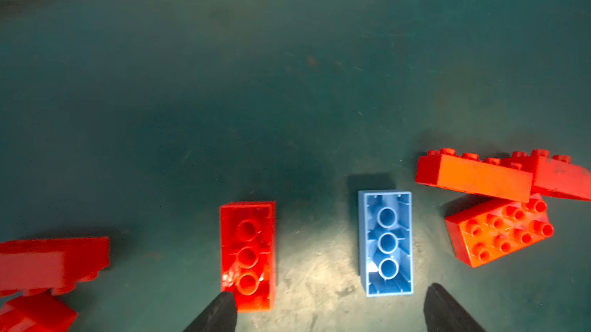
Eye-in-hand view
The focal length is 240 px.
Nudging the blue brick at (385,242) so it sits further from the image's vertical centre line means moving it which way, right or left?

right

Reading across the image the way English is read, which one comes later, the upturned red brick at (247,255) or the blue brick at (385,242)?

the blue brick

